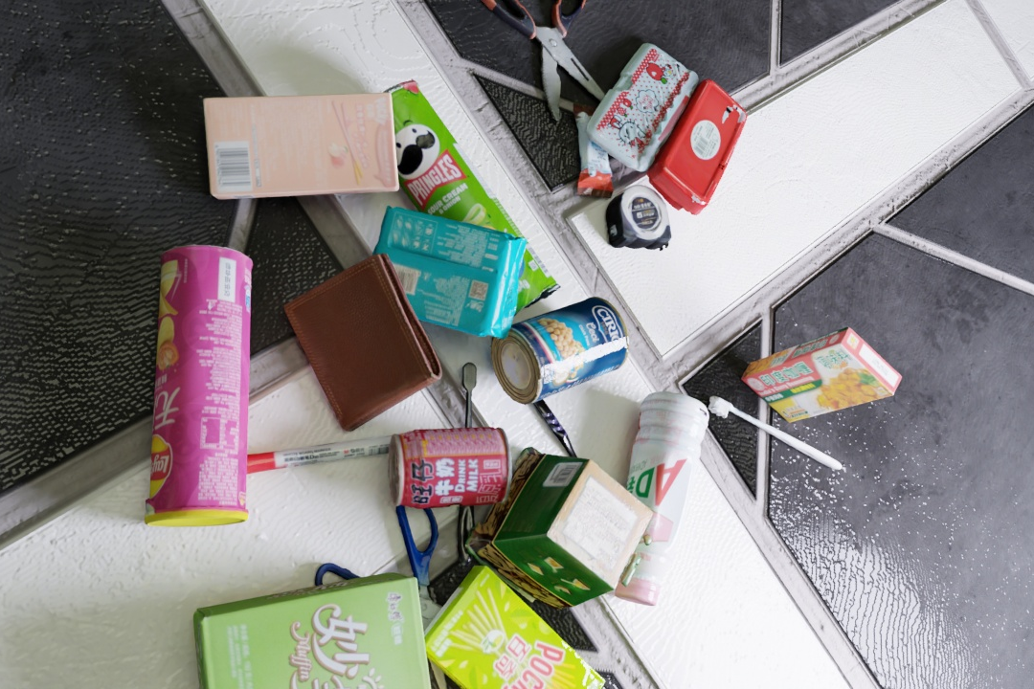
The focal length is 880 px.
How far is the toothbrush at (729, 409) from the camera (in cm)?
95.1
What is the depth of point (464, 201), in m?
0.786
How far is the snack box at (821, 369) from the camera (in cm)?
90.4
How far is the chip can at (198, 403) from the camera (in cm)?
67.9
